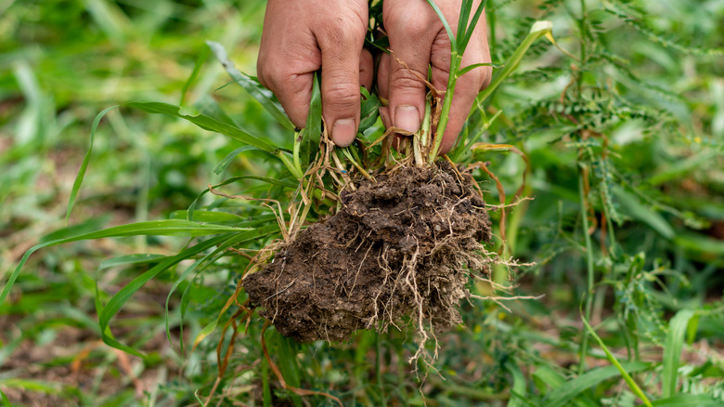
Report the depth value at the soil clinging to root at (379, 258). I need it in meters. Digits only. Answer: 0.39
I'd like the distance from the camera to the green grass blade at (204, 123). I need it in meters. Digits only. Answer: 0.41
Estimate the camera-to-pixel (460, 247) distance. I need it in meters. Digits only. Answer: 0.39
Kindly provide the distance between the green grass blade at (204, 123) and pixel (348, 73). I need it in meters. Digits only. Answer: 0.09
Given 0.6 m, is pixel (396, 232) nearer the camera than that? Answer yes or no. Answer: yes
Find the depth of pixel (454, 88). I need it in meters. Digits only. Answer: 0.42
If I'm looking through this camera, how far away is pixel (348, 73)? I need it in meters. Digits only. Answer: 0.41
